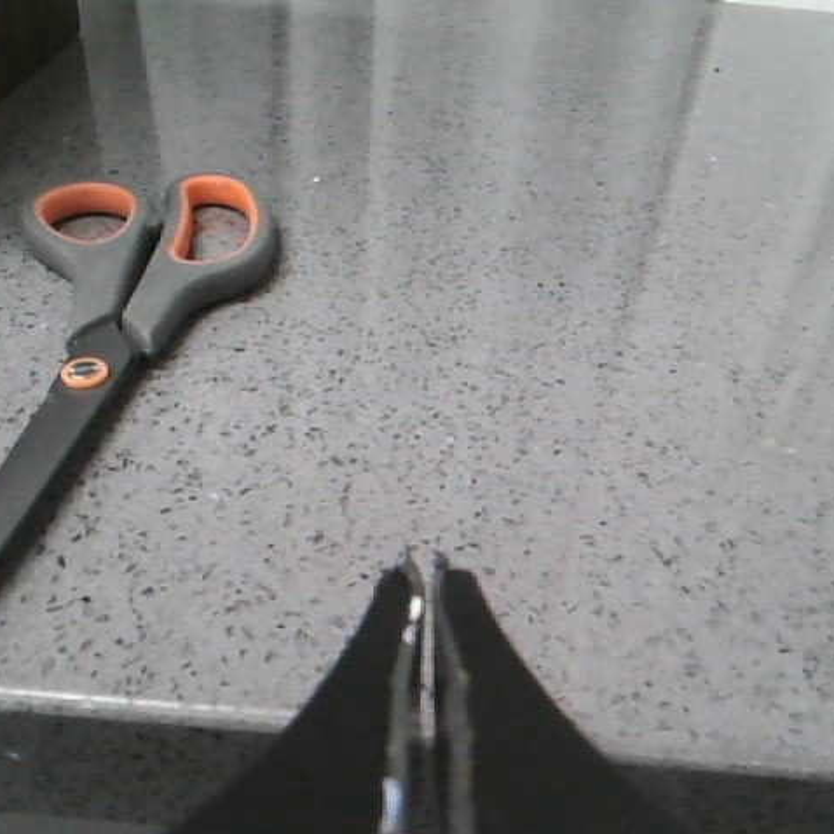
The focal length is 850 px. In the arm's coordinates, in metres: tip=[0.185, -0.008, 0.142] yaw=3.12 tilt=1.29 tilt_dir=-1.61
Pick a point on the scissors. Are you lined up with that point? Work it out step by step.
Scissors: at (95, 341)
Where the gripper would land if it went straight down: (433, 725)
Gap right in the image ≈ -0.075 m
Gap up in the image ≈ 0.091 m
Image right, in the arm's axes = (cos(yaw), sin(yaw)) = (cos(3.12), sin(3.12)) = (-1.000, 0.022)
Image up, in the arm's axes = (-sin(yaw), cos(yaw)) = (-0.022, -1.000)
Move = gap right * image right + gap up * image up = -0.075 * (-1.000, 0.022) + 0.091 * (-0.022, -1.000) = (0.073, -0.093) m
Target = tip + move = (0.185, -0.008) + (0.073, -0.093) = (0.258, -0.101) m
Distance to move = sqrt(0.073^2 + (-0.093)^2) = 0.118 m
Lined up (within 0.02 m)? 0.118 >= 0.02, so no
